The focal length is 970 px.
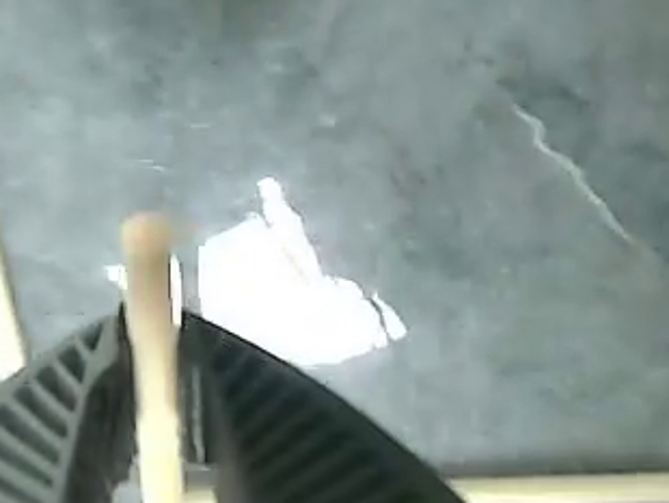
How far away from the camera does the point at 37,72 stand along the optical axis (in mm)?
155

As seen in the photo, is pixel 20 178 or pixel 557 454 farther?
pixel 557 454

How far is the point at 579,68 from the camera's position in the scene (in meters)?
0.16

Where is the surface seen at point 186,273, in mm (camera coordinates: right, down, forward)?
(-26, 4, 174)

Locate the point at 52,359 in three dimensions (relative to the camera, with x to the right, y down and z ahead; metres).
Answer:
(-0.032, 0.013, 0.111)

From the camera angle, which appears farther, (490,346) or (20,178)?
(490,346)

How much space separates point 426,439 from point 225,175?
6.7 cm

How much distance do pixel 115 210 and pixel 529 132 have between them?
0.236 ft

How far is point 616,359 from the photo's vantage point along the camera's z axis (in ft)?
0.62

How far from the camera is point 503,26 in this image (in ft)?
0.52

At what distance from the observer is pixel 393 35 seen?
0.16 m

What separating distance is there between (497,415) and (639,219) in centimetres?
4.6

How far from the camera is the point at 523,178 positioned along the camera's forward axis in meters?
0.17

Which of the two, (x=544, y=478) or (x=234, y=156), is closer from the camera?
(x=234, y=156)

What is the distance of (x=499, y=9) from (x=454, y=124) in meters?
0.02

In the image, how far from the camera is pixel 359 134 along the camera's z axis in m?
0.17

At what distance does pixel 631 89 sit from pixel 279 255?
0.07 metres

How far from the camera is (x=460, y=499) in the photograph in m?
0.10

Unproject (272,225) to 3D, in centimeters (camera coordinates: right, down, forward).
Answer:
(-1.1, -0.5, 17.1)

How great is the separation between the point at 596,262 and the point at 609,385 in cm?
2.6

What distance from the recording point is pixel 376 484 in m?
0.10
